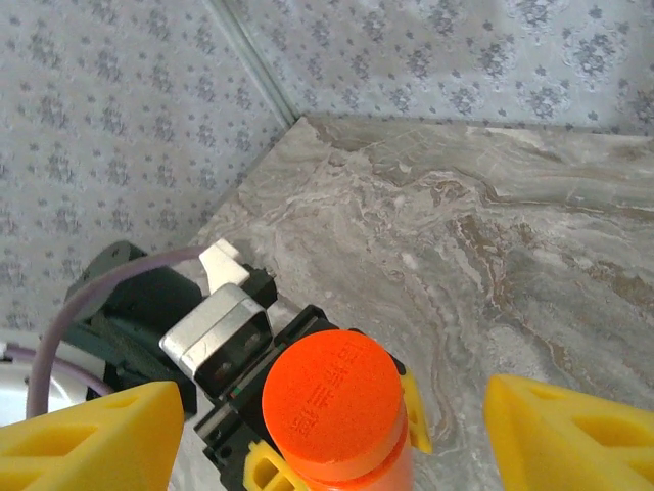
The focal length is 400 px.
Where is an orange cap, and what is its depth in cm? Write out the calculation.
Pixel: (334, 414)
Endpoints: (302, 340), (368, 472)
Span in the image = √((368 - 302)² + (472 - 340)²) = 148 px
Real span ≈ 4.6 cm
Depth = focal length · real span / span in the image = 400 · 4.6 / 148 = 12.4 cm
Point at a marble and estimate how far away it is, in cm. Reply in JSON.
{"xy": [486, 251], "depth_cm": 46.4}
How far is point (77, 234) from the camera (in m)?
0.68
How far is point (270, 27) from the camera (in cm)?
73.8
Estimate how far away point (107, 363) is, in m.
0.28
